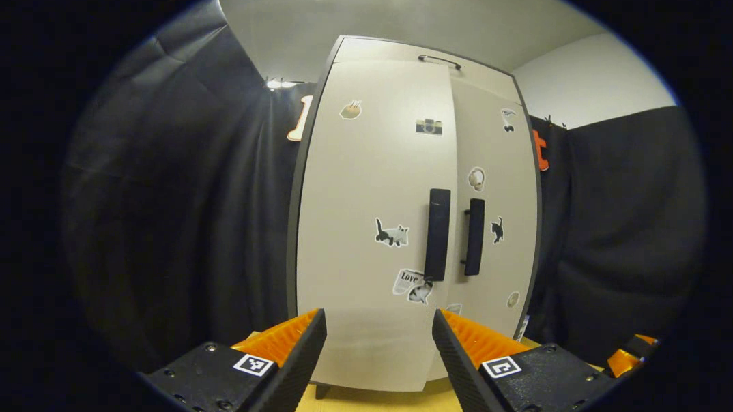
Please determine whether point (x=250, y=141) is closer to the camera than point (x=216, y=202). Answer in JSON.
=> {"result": false}
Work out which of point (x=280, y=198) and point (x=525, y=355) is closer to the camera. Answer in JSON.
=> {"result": "point (x=525, y=355)"}
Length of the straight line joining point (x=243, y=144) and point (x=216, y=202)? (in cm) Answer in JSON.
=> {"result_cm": 34.2}
